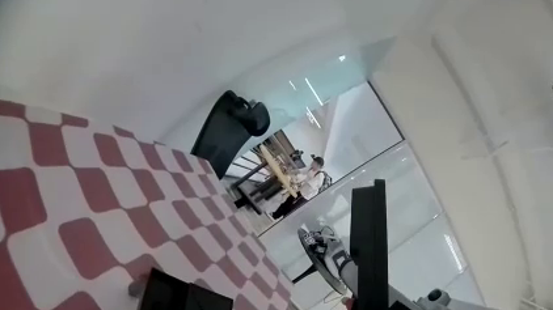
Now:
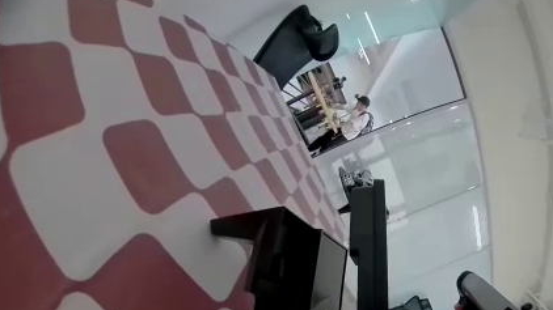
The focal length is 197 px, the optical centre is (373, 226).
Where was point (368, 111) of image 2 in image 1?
[323, 170]
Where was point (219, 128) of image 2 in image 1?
[142, 216]
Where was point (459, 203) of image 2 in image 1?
[427, 235]
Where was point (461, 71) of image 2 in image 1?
[394, 116]
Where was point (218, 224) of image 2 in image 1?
[132, 286]
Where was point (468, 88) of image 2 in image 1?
[404, 129]
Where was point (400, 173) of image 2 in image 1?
hidden
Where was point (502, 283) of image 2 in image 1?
[493, 298]
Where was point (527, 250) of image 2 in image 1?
[507, 260]
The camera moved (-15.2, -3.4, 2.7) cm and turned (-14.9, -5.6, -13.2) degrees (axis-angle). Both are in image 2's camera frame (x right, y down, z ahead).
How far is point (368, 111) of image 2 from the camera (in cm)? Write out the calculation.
Same point in image 1: (323, 170)
Lens distortion: too large to triangulate
Depth by eye ~ 323.9 cm
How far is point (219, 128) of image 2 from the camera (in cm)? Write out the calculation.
Same point in image 1: (142, 216)
Lens distortion: too large to triangulate
Depth by eye ~ 21.2 cm
